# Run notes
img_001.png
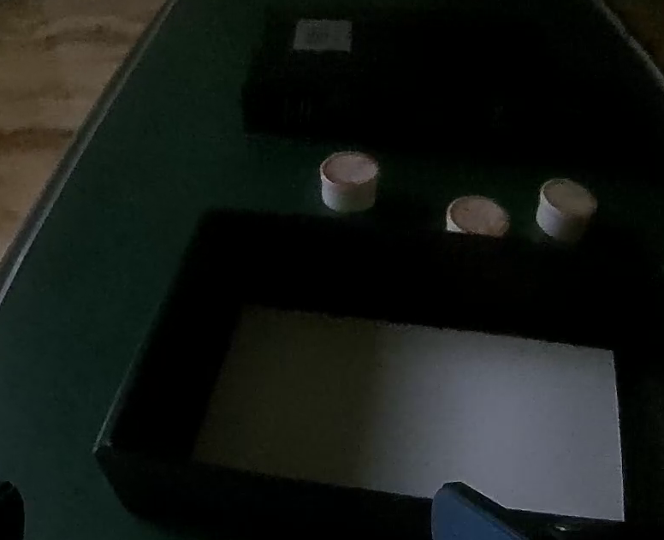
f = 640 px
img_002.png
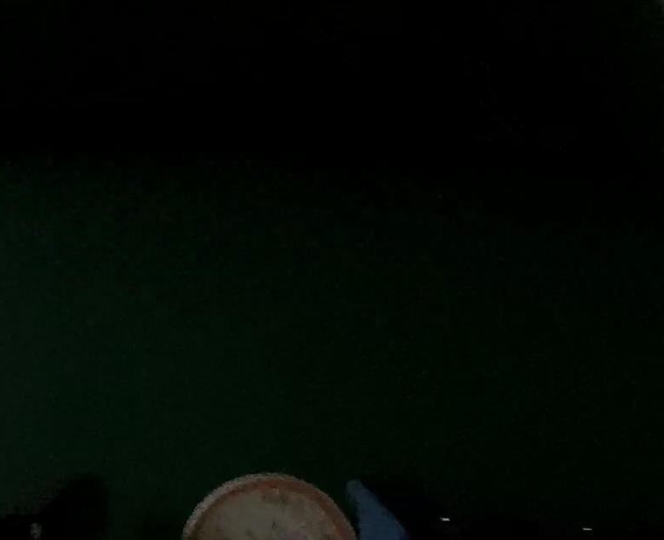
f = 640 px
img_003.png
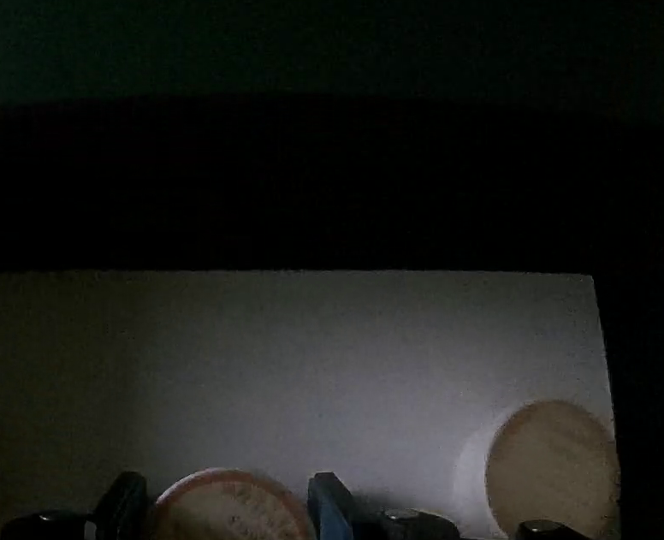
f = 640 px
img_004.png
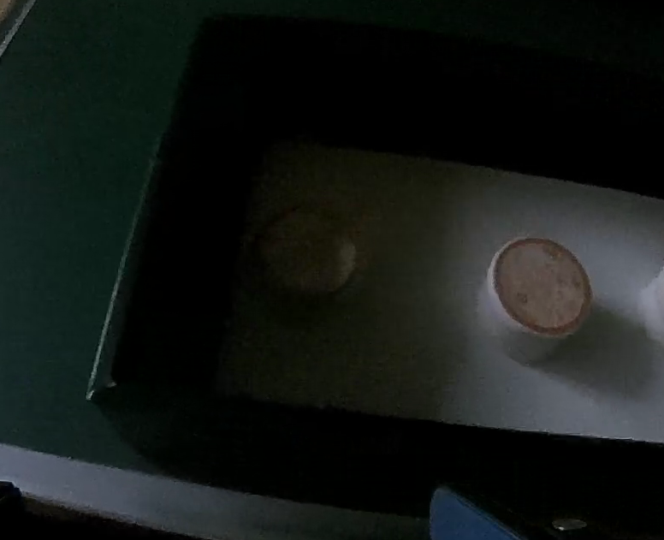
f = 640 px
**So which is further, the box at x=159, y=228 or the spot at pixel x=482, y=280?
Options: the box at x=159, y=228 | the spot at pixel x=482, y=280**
the spot at pixel x=482, y=280

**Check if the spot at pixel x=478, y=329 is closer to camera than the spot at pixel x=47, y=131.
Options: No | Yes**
Yes

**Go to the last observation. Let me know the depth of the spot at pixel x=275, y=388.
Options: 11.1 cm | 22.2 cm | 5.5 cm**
22.2 cm

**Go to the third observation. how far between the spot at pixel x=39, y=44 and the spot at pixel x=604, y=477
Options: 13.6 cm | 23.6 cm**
23.6 cm

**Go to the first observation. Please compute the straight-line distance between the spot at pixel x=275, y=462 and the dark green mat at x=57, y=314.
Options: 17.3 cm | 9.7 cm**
17.3 cm

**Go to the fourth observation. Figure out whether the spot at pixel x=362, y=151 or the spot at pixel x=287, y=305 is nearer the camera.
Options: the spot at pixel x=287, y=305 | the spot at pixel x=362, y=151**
the spot at pixel x=287, y=305

